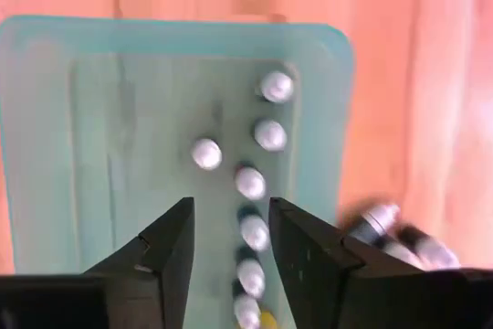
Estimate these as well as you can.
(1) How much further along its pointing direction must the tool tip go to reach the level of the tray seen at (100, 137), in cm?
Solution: around 12.1 centimetres
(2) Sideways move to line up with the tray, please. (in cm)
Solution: left 9.3 centimetres
